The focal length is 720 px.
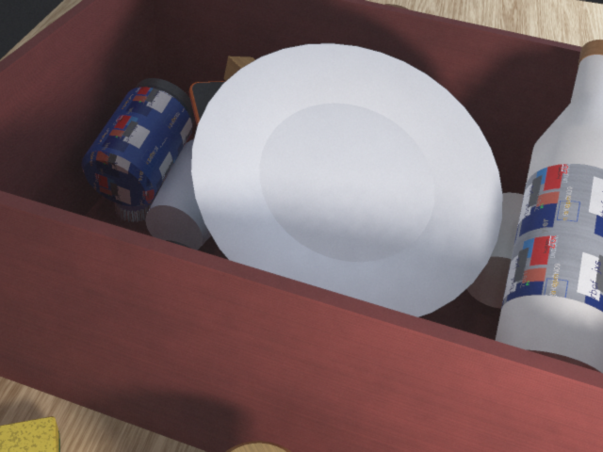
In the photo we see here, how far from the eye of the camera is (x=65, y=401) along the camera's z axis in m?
0.613

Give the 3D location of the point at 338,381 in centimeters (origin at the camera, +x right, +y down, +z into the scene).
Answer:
(2.4, 10.1, 46.8)

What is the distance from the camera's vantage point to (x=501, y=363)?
407 mm

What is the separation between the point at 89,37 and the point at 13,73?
0.116m

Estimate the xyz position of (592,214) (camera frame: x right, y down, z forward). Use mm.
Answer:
(203, -8, 503)

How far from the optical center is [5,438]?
55.6cm

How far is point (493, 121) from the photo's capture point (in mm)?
751

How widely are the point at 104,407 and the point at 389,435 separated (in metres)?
0.251

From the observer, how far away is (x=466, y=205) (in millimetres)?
575

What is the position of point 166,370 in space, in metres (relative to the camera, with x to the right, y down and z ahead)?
(-0.100, 0.107, 0.530)

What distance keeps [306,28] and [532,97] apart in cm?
24.1

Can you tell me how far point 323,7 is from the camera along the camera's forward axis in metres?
0.732

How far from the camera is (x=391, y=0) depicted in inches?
48.41

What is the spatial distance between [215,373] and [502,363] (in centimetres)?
20.5

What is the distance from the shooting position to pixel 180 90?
29.39 inches

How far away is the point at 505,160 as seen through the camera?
0.776 meters

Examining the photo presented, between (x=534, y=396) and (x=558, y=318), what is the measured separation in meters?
0.072

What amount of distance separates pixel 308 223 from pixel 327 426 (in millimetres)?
149
